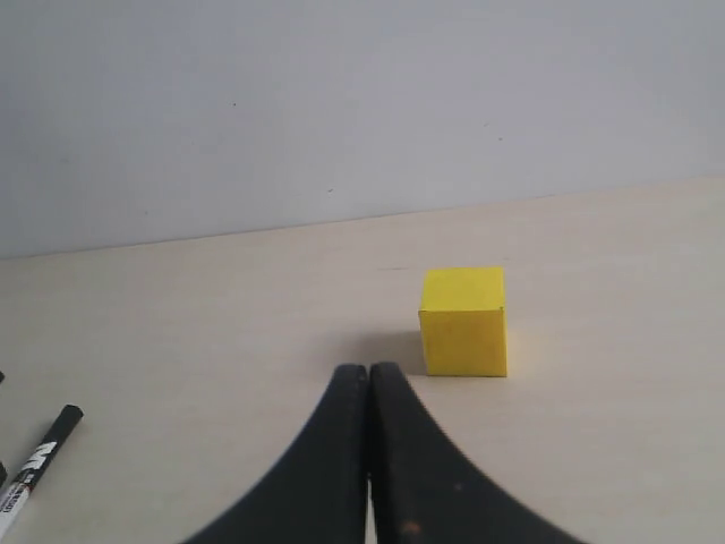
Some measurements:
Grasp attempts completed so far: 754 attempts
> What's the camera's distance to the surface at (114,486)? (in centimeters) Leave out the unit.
35.3
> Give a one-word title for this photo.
Tabletop
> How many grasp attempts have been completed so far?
754 attempts
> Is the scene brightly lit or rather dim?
The lighting is soft and somewhat dim, but everything is still easy to see.
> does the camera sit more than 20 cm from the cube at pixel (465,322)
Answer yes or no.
Yes.
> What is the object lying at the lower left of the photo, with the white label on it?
It looks like a marker pen with a black end.
